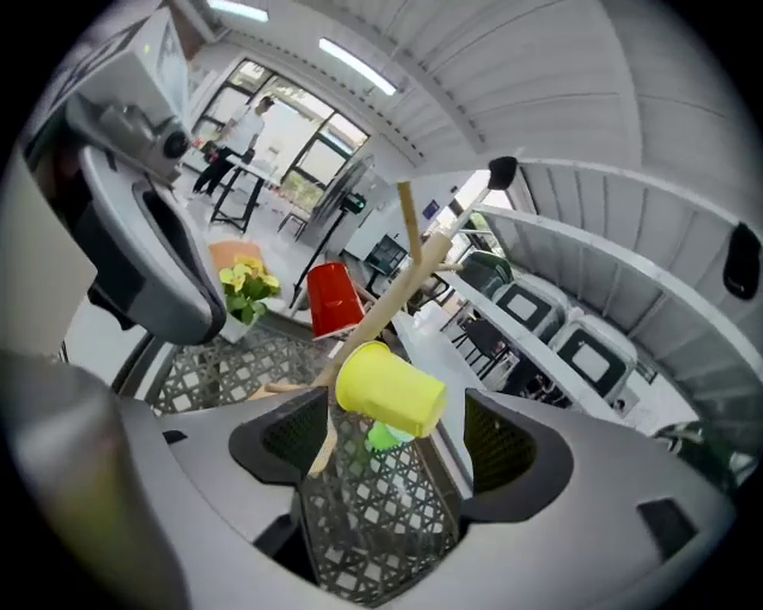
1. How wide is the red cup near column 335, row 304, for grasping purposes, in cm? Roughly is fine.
Roughly 5 cm.
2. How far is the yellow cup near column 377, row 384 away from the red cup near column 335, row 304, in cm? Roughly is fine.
About 9 cm apart.
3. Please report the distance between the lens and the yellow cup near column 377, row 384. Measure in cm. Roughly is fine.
It's roughly 13 cm from the lens.
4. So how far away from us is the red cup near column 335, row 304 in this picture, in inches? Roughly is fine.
Around 7 in.
